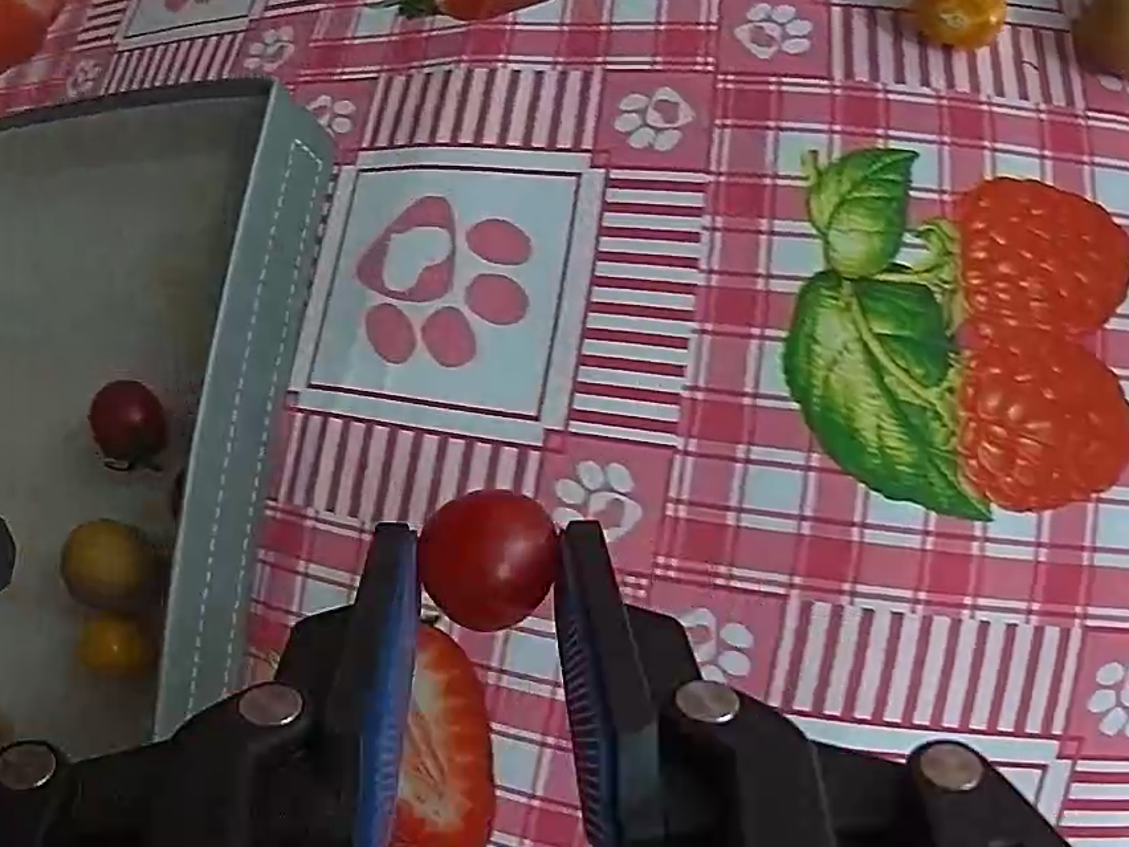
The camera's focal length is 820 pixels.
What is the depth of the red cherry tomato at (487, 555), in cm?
12.2
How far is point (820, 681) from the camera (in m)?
0.147
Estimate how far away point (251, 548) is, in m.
0.192
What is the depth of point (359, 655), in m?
0.085
